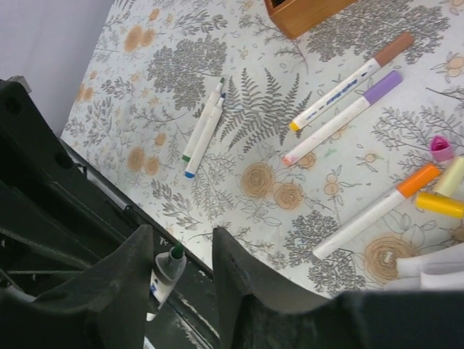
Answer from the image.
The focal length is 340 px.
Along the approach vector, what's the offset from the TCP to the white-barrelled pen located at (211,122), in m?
0.248 m.
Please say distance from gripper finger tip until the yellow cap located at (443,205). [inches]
8.6 in.
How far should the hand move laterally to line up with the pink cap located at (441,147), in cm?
Right 18.8 cm.
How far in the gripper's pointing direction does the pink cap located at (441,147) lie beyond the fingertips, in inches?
4.0 in.
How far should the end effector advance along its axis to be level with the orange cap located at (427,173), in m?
0.096 m.
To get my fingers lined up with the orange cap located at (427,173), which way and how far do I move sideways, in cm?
Right 18.8 cm.
